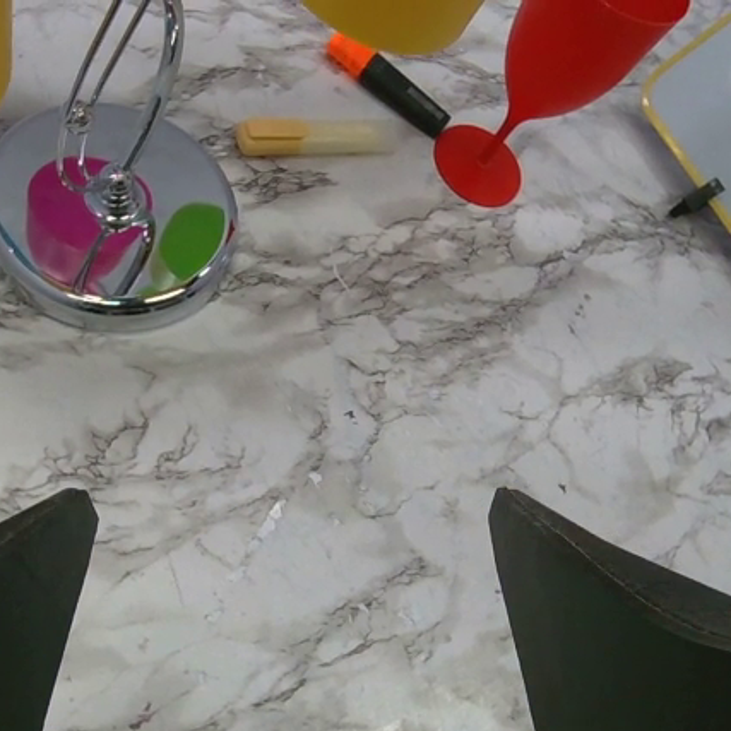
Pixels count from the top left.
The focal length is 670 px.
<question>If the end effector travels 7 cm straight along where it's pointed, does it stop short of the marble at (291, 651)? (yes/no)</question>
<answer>No.</answer>
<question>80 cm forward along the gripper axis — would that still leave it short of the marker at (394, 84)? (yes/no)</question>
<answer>No.</answer>
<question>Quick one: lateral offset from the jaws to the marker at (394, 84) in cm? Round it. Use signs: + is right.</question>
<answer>+6</answer>
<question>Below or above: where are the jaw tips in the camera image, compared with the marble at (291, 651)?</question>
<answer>Above.</answer>
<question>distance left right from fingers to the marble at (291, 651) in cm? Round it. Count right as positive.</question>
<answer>-1</answer>
